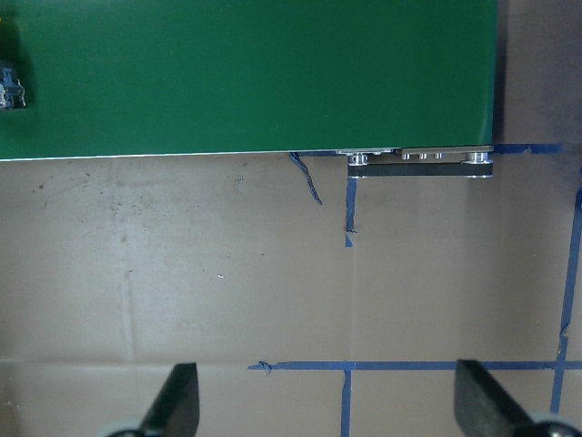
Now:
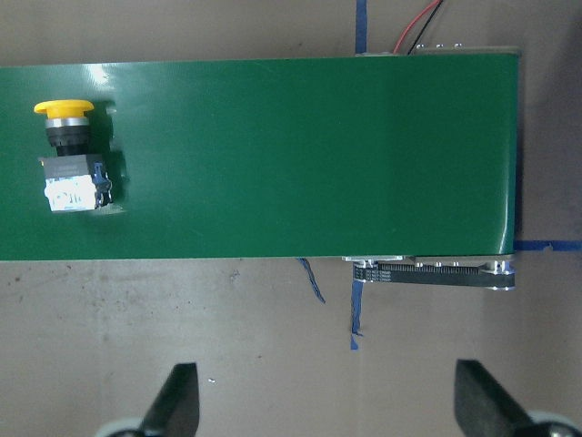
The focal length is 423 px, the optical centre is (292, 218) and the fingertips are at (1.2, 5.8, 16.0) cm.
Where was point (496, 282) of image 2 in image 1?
[476, 171]
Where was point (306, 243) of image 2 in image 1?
[298, 136]
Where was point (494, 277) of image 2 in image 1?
[473, 167]
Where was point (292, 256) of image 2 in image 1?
[286, 150]
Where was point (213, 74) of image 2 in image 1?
out of view
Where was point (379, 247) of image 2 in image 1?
[368, 139]
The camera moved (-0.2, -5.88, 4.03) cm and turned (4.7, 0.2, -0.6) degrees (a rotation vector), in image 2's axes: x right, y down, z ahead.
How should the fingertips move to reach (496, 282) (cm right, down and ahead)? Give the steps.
In image 1: (476, 171)
Lens distortion: small
With the camera's turn undone = (476, 171) rotated by (-4.7, -0.2, 0.6) degrees = (474, 208)
Parallax in y = 208 - 282 = -74 px
Pixels from centre = 208 - 218 = -10 px
Depth = (focal length * move down - pixels from centre * move ahead) / parallax = (423 * (-5.88) - (-10) * 4.03) / (-74) = (-2487.24 - (-40.3)) / (-74) = -2446.94 / (-74) = 33.1 cm
Right of the camera = (x - centre x) * depth / focal length = (496 - 292) * 33.1 / 423 = 16.0 cm
Down from the camera = (y - centre y) * depth / focal length = (282 - 218) * 33.1 / 423 = 5.0 cm
From the fingertips = (right, down, depth) - fingertips = (16.0, 5.0, 33.1) - (1.2, 5.8, 16.0) = (14.8, -0.8, 17.1) cm
Between the fingers? no
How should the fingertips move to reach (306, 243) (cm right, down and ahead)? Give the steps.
In image 1: (298, 136)
Lens distortion: small
With the camera's turn undone = (298, 136) rotated by (-4.7, -0.2, 0.6) degrees = (297, 172)
Parallax in y = 172 - 243 = -71 px
Pixels from centre = 172 - 218 = -46 px
Depth = (focal length * move down - pixels from centre * move ahead) / parallax = (423 * (-5.88) - (-46) * 4.03) / (-71) = (-2487.24 - (-185.38)) / (-71) = -2301.86 / (-71) = 32.4 cm
Right of the camera = (x - centre x) * depth / focal length = (306 - 292) * 32.4 / 423 = 1.1 cm
Down from the camera = (y - centre y) * depth / focal length = (243 - 218) * 32.4 / 423 = 1.9 cm
From the fingertips = (right, down, depth) - fingertips = (1.1, 1.9, 32.4) - (1.2, 5.8, 16.0) = (-0.1, -3.9, 16.4) cm
Between the fingers? no
